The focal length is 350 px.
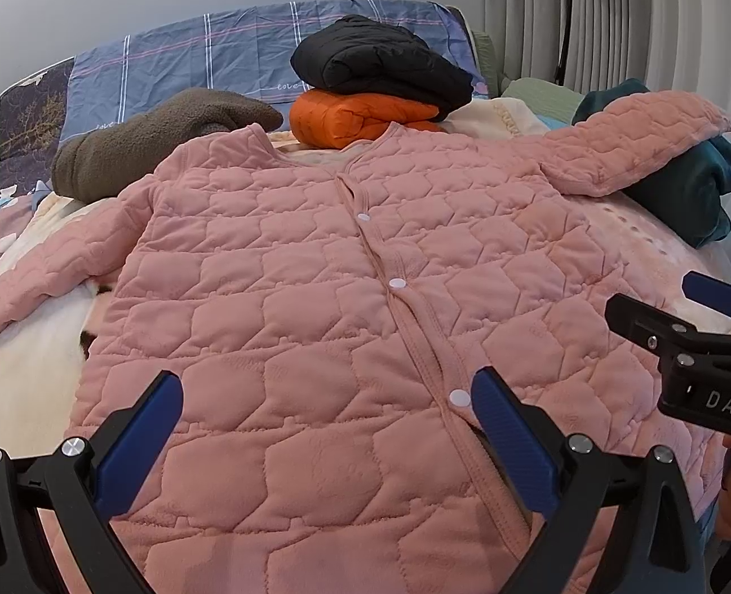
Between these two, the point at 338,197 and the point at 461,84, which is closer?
the point at 338,197

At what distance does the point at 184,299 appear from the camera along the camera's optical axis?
0.727ft

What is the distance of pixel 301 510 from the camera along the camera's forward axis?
126 millimetres

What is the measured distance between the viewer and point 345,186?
35.9 cm

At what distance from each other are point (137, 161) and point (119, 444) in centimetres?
50.8

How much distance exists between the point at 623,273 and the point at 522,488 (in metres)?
0.240

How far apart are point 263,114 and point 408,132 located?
0.260 m

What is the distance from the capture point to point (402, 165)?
0.388m

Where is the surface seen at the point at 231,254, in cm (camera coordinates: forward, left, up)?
(26.1, 10.6, 3.3)

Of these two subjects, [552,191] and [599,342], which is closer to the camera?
[599,342]

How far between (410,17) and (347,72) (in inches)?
35.87

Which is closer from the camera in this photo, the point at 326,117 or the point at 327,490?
the point at 327,490

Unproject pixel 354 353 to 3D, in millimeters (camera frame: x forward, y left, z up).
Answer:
(197, 6, -32)

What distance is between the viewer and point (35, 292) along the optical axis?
0.708ft

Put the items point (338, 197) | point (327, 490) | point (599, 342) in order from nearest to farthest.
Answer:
point (327, 490), point (599, 342), point (338, 197)

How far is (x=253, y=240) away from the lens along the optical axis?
27.9 cm

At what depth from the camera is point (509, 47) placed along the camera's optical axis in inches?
45.55

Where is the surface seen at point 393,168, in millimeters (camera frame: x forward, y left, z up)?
(382, -35, 149)

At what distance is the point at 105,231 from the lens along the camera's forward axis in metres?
0.265

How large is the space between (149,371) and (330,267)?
0.484 ft

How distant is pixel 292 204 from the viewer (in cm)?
32.9

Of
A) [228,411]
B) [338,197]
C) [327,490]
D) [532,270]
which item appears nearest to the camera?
[327,490]

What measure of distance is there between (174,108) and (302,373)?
0.473 m
